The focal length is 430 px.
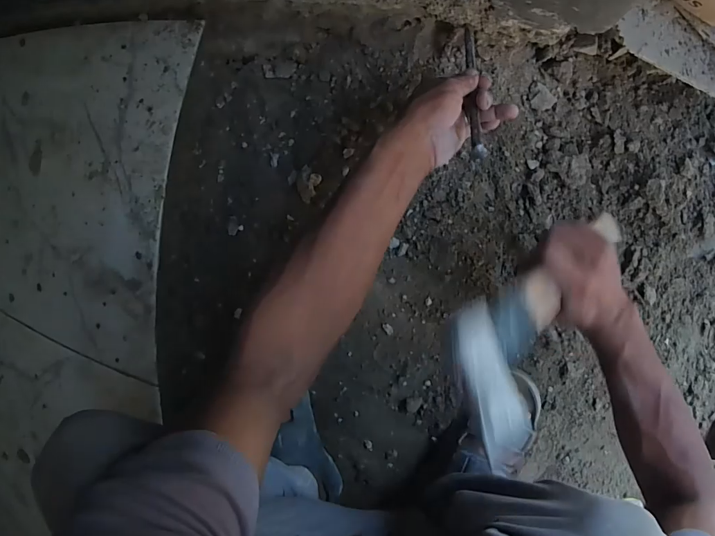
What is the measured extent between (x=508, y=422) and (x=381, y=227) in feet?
0.60

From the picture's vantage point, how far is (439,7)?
0.33 meters

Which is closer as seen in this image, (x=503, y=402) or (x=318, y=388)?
(x=503, y=402)

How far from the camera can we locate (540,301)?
1.009ft

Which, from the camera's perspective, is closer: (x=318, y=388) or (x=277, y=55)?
(x=277, y=55)

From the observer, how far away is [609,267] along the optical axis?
0.32 m

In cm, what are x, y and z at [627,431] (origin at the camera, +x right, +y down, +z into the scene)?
(24.7, 16.6, 32.8)

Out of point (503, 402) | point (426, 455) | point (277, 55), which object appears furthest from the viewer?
point (426, 455)

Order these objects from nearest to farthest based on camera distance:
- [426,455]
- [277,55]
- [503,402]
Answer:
[503,402], [277,55], [426,455]

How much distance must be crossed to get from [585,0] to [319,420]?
59.9 centimetres

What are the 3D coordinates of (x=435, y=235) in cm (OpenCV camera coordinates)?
(9.7, -4.0, 52.4)

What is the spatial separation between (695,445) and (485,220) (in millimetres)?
364

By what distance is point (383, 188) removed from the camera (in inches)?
13.81

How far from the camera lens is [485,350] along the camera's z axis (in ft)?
0.87

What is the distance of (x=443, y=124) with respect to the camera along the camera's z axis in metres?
0.36

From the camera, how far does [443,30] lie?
0.47 m

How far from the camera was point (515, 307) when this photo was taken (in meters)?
0.29

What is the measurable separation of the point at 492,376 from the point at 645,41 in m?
0.39

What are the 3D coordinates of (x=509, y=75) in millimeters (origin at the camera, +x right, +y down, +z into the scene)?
(182, -244, 471)

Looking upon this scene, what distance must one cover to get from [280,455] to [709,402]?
694 mm

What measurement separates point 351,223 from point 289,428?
0.32m

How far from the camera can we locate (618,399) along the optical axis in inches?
13.12
